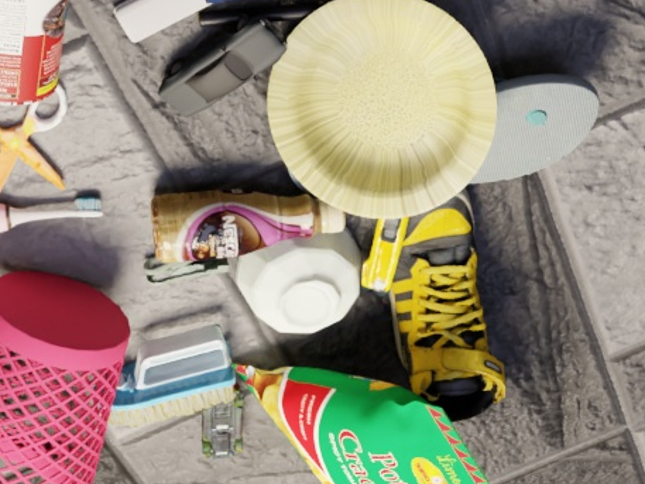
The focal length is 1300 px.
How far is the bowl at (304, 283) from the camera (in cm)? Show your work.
Opposite edges: (232, 277), (360, 277)
Actual size across the view ≈ 11.6 cm
Size in pixels = 360 - 232 = 128 px
Distance = focal length * actual size / size in pixels = 1300 * 11.6 / 128 = 117.8 cm
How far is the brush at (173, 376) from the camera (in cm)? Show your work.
Opposite edges: (109, 417), (237, 381)
Actual size across the view ≈ 12.4 cm
Size in pixels = sqrt((237 - 109)^2 + (417 - 381)^2) = 133 px
Distance = focal length * actual size / size in pixels = 1300 * 12.4 / 133 = 121.2 cm
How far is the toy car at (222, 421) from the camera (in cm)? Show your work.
Opposite edges: (236, 384), (234, 455)
Actual size across the view ≈ 7.0 cm
Size in pixels = sqrt((236 - 234)^2 + (455 - 384)^2) = 71 px
Distance = focal length * actual size / size in pixels = 1300 * 7.0 / 71 = 128.2 cm
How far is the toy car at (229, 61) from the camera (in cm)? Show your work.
Opposite edges: (163, 103), (275, 31)
Actual size across the view ≈ 10.7 cm
Size in pixels = sqrt((275 - 163)^2 + (103 - 31)^2) = 133 px
Distance = focal length * actual size / size in pixels = 1300 * 10.7 / 133 = 104.6 cm
